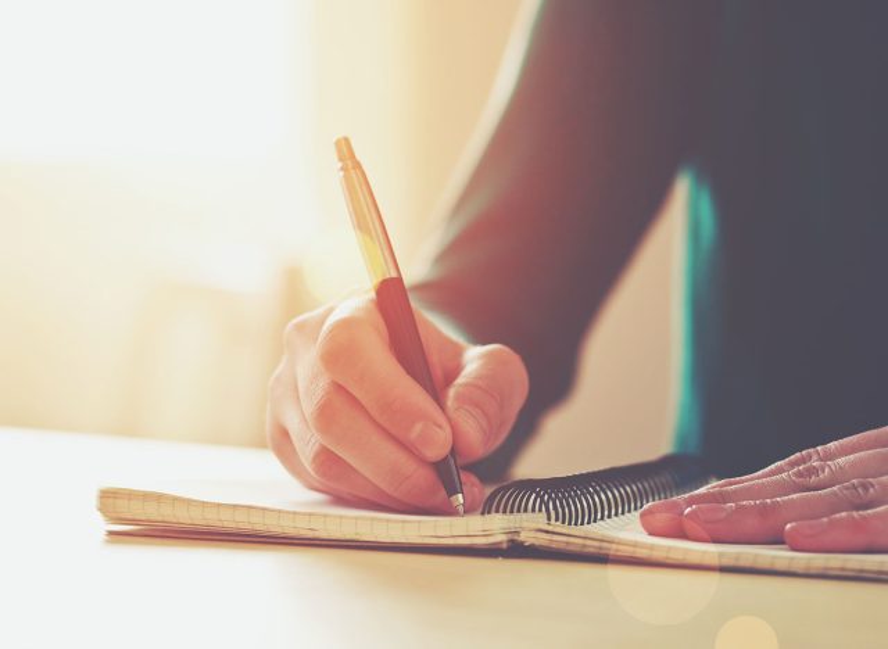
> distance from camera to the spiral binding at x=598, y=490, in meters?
0.439
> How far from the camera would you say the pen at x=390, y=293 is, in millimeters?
492
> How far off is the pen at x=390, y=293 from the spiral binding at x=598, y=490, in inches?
4.3
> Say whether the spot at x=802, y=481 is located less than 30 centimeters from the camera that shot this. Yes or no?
No
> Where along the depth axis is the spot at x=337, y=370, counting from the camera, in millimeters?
477
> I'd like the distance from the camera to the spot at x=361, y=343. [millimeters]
478
